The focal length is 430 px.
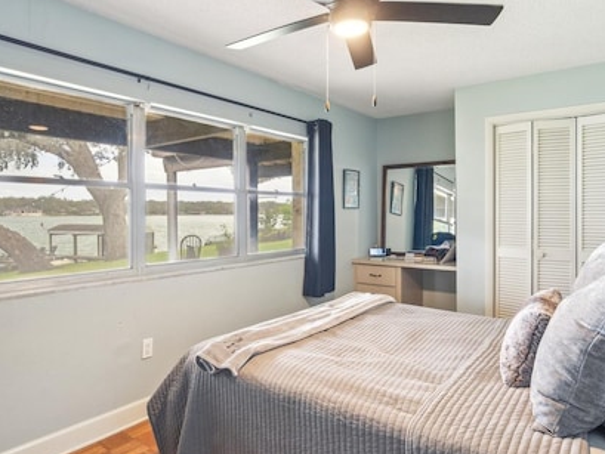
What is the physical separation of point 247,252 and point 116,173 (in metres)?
1.28

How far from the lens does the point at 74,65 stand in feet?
7.79

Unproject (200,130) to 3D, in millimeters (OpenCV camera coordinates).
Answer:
(-770, -726, 3204)

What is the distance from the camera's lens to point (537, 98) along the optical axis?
3473 millimetres

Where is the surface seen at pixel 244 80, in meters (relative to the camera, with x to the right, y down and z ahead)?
(-0.46, -1.18, 3.40)

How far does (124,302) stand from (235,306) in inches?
37.8

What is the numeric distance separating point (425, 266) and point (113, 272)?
9.08ft

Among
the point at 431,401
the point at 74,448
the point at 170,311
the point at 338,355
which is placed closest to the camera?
the point at 431,401

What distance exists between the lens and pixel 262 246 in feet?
12.3

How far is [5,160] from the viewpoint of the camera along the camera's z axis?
86.0 inches

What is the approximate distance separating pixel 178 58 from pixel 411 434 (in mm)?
2668

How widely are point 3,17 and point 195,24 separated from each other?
3.18ft

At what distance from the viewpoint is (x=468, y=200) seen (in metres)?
3.86

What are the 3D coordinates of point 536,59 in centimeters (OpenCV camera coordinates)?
(175, -125, 315)

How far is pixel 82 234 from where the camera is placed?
252 cm

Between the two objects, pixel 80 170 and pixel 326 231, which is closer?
pixel 80 170

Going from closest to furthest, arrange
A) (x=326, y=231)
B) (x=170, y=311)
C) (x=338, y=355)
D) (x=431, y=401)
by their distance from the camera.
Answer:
1. (x=431, y=401)
2. (x=338, y=355)
3. (x=170, y=311)
4. (x=326, y=231)

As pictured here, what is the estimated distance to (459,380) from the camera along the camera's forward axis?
1.60 m

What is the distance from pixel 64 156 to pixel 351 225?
2.91 metres

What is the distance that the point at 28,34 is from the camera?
2.20 meters

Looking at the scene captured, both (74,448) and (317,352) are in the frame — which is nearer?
(317,352)

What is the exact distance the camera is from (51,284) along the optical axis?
7.66ft

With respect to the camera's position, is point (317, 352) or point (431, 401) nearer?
point (431, 401)
